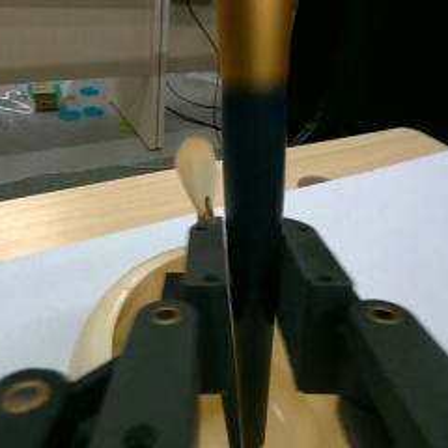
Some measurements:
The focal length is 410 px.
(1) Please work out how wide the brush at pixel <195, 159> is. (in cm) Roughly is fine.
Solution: I'd put it at 1 cm.
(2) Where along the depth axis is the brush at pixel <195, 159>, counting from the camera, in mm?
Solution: About 133 mm.
